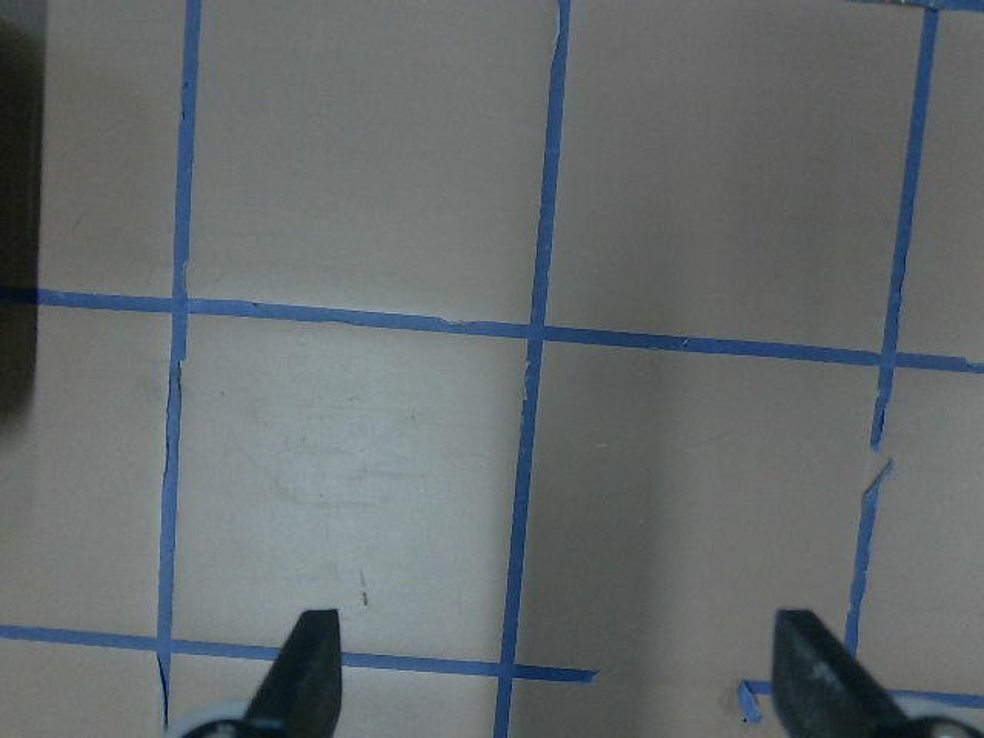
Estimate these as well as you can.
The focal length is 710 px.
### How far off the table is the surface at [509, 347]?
0.0 cm.

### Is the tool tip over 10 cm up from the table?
Yes.

